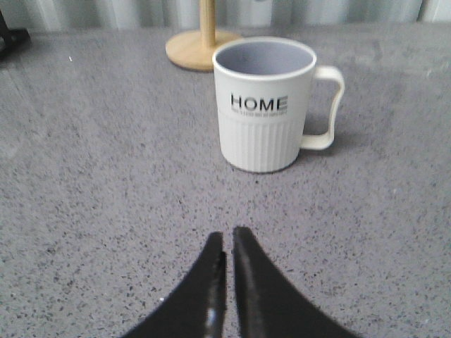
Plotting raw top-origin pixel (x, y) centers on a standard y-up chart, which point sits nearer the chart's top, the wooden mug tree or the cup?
the cup
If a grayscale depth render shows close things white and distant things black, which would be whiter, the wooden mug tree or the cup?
the cup
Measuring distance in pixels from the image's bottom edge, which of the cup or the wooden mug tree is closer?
the cup
